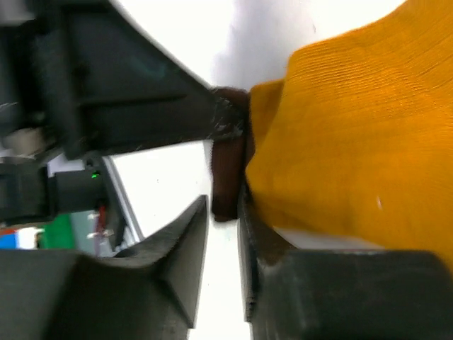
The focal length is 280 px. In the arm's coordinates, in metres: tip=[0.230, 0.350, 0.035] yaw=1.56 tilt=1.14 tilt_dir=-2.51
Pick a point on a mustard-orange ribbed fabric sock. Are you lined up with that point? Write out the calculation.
Mustard-orange ribbed fabric sock: pixel (352, 159)
Spot straight below the gripper: (224, 202)
Error right in the picture ≈ 0.061 m
Error up in the picture ≈ 0.025 m
Picture right, in the arm's axes = (cos(yaw), sin(yaw)) = (cos(1.56), sin(1.56)) = (0.011, 1.000)
Picture up, in the arm's axes = (-sin(yaw), cos(yaw)) = (-1.000, 0.011)
Move = error right * picture right + error up * picture up = 0.061 * (0.011, 1.000) + 0.025 * (-1.000, 0.011) = (-0.024, 0.061) m
Goal = tip + move = (0.230, 0.350) + (-0.024, 0.061) = (0.206, 0.411) m
Length of the move = sqrt((-0.024)^2 + 0.061^2) = 0.066 m
Lined up (within 0.02 m)? 0.066 >= 0.02, so no
